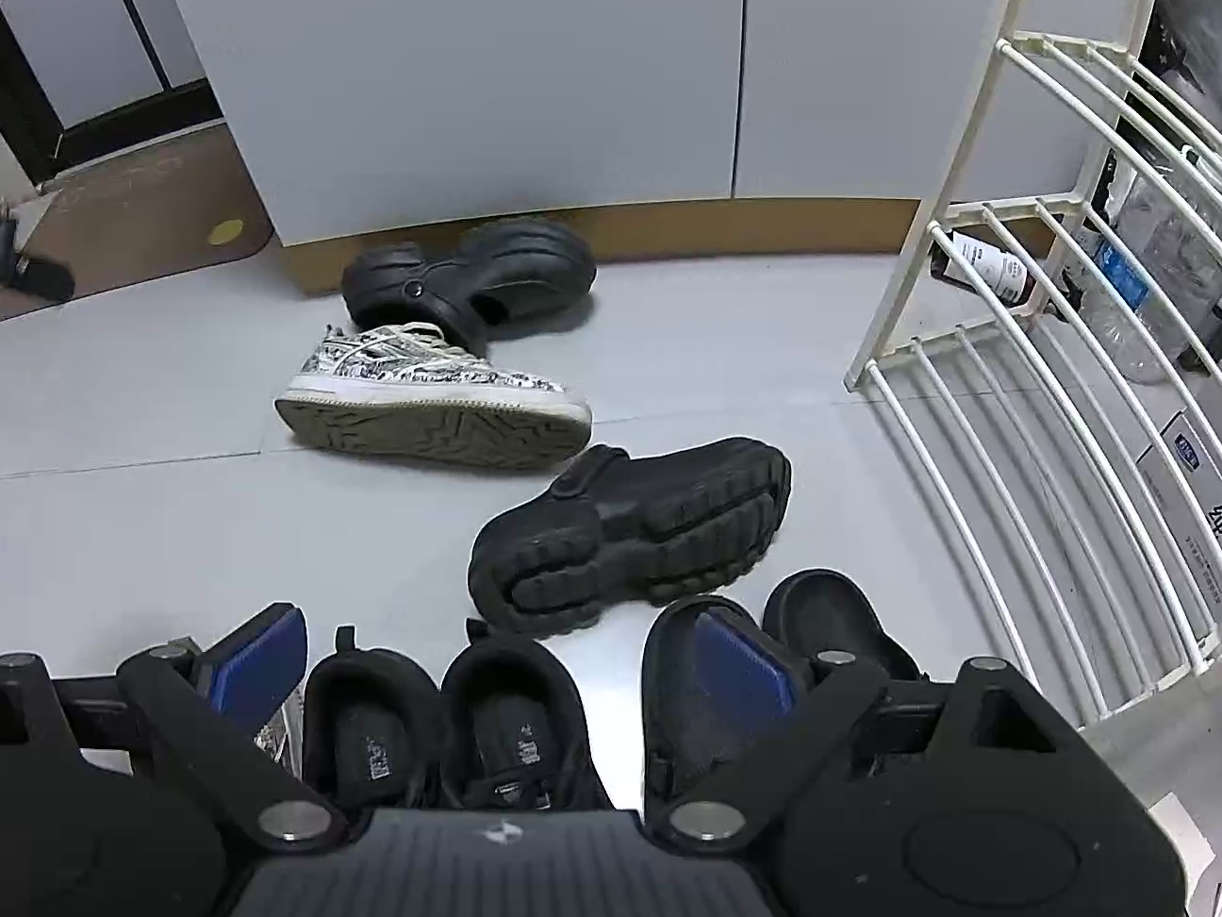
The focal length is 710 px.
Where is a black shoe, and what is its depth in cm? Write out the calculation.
Location: (662, 528)
Edge pixels: (468, 570), (791, 479)
Size in the image = sqrt((791 - 468)**2 + (570 - 479)**2) = 336 px
Physical size ~ 25.4 cm
Distance from the camera = focal length * physical size / size in the image = 710 * 25.4 / 336 = 53.7 cm
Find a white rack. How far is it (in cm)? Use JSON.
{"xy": [1086, 665], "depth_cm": 42.2}
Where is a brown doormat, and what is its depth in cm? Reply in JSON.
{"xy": [174, 205], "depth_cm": 98.6}
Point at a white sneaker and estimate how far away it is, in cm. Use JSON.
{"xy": [389, 388], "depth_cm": 58.7}
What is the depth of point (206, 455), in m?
0.70
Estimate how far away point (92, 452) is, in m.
0.73
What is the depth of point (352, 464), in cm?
67.1
